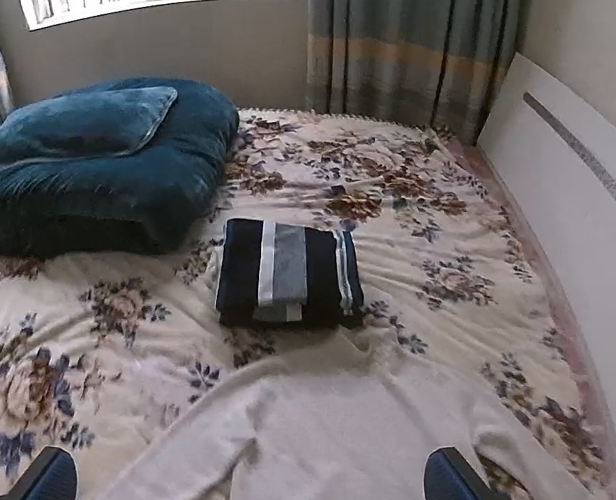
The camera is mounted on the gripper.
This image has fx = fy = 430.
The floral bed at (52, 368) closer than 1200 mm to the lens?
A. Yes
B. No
A
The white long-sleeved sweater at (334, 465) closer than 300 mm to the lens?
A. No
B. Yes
A
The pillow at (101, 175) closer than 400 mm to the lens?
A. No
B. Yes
A
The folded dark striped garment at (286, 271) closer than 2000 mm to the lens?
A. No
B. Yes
B
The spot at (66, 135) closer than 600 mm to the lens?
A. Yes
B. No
B
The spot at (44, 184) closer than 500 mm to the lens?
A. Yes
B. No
B
